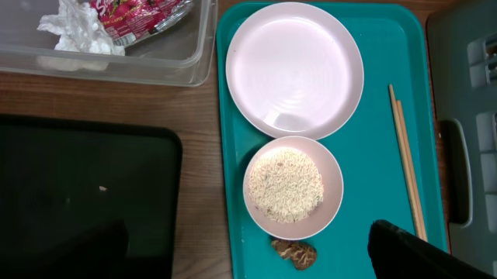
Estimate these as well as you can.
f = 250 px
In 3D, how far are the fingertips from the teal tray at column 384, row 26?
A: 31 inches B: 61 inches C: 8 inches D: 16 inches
D

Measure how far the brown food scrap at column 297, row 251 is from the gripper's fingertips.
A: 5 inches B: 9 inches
B

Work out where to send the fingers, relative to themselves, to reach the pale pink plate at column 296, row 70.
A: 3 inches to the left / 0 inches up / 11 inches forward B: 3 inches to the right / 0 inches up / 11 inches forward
B

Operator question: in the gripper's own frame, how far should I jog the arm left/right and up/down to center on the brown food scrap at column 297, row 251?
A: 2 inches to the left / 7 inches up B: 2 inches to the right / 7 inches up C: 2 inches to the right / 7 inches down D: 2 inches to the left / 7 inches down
C

